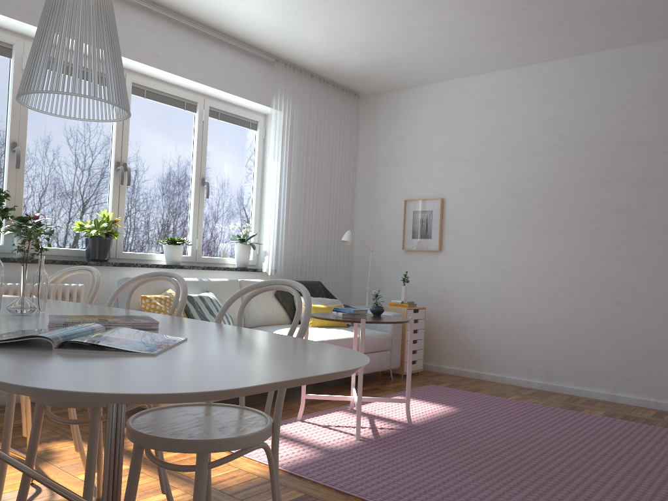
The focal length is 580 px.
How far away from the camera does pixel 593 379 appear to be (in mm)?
4798

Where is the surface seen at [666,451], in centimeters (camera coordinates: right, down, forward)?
(190, 109, 331)

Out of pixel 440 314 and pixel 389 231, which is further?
pixel 389 231

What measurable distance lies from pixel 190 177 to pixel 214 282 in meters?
1.07

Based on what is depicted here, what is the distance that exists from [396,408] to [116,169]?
276cm

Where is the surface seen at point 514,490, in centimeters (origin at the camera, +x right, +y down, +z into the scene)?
(81, 103, 258)

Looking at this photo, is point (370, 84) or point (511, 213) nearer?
point (511, 213)

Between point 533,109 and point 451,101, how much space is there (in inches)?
33.9

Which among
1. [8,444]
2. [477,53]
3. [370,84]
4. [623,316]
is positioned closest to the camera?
[8,444]

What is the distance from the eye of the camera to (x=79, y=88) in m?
1.48

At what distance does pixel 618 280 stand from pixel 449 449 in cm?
247

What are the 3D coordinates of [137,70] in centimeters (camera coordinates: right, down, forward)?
(-154, -149, 453)

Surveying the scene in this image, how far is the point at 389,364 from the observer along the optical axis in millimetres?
5044

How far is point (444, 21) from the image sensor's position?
4443mm

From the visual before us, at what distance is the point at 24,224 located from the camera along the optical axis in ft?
12.4

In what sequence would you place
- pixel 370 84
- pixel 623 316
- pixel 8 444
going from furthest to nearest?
1. pixel 370 84
2. pixel 623 316
3. pixel 8 444

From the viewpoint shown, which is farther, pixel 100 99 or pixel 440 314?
pixel 440 314

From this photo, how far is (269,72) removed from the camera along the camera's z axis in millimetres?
5396

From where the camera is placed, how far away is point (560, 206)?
503 cm

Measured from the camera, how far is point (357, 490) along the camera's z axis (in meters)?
2.49

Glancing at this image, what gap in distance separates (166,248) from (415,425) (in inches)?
95.6

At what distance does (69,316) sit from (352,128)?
4994 mm

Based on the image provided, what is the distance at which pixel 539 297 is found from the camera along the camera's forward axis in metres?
5.11
